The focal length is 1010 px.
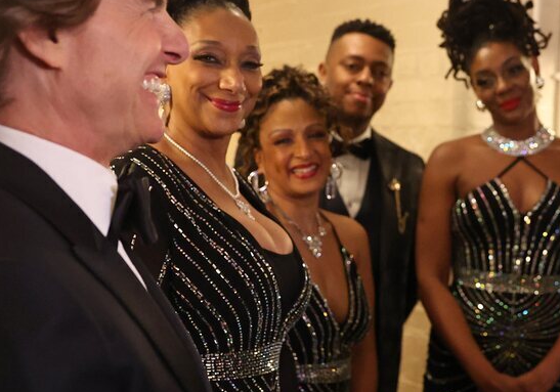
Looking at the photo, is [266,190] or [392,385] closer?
[266,190]

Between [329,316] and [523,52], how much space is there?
1233mm

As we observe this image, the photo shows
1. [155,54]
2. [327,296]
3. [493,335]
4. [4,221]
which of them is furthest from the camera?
[493,335]

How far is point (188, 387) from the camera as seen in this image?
1.20 meters

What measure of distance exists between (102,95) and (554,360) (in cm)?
228

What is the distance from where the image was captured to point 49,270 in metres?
1.04

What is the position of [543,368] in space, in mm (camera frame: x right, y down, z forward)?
(824, 543, 3107)

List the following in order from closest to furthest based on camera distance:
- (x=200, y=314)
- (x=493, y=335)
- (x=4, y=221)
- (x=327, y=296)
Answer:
(x=4, y=221) < (x=200, y=314) < (x=327, y=296) < (x=493, y=335)

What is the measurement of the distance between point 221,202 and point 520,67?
155 cm

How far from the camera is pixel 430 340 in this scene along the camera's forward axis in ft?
11.0

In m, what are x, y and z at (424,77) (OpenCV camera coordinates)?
(0.61, -0.50, 4.23)

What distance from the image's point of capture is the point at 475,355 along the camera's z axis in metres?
3.13

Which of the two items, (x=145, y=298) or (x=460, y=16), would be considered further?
(x=460, y=16)

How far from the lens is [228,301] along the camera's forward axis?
1.91 m

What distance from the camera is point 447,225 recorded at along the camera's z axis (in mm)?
3288

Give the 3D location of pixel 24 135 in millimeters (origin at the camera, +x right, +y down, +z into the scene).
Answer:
(-289, -68, 1162)

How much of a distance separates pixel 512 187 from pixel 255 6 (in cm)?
271

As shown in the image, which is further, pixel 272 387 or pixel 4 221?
pixel 272 387

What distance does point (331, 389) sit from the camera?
2632 mm

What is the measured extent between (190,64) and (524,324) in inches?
62.0

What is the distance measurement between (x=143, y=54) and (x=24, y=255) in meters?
0.33

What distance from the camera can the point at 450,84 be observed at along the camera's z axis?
406cm

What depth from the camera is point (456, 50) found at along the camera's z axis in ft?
11.3
